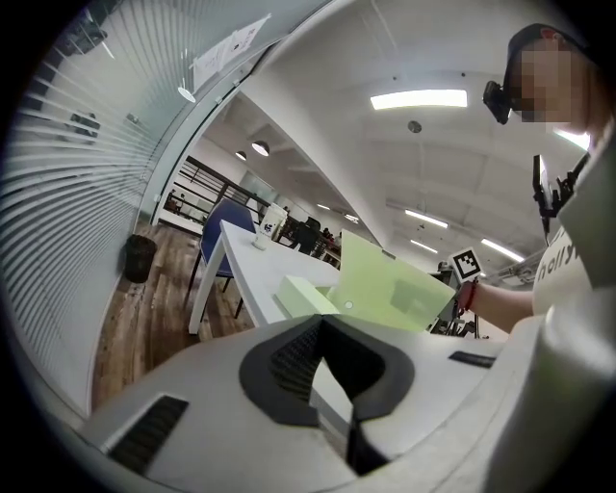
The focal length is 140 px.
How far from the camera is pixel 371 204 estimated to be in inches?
157.51

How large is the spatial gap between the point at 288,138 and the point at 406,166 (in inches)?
99.07

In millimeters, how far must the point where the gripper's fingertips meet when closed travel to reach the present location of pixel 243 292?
277

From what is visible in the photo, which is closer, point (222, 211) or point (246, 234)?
point (246, 234)

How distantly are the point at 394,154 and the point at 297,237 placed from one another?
2.66 metres

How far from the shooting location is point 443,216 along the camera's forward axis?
3.18 m

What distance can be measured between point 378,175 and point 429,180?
1.39 m

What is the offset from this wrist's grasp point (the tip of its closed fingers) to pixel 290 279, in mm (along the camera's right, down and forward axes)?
(-61, 28, 211)

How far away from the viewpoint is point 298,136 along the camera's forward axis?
2082mm

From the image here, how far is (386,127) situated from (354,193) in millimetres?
1644

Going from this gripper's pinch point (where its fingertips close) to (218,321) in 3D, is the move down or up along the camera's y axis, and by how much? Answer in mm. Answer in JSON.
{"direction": "down", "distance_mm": 526}

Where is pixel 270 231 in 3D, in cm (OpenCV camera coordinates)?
(-17.7, -5.1, 58.4)

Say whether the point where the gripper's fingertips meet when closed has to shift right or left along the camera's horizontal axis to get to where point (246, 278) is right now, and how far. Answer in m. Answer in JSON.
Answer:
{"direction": "left", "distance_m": 0.167}

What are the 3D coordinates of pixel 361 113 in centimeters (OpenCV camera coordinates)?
(85.4, -236.0, 202.7)

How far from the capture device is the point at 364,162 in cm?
316.2

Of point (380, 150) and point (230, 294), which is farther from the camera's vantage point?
point (380, 150)

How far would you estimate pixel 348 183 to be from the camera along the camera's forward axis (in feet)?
10.48

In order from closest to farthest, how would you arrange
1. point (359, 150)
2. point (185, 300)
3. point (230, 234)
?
1. point (230, 234)
2. point (185, 300)
3. point (359, 150)

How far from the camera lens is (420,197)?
128.39 inches

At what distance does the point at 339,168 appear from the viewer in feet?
9.38

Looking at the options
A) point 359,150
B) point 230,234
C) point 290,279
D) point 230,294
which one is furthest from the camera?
point 359,150

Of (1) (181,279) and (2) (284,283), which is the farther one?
(1) (181,279)

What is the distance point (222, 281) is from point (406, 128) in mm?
3499

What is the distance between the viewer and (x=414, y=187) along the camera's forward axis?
3084 mm

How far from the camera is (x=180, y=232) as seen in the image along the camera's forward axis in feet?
5.26

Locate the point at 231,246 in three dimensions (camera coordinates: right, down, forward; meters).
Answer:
(-0.267, 0.010, 0.434)

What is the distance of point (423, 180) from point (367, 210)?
1678 mm
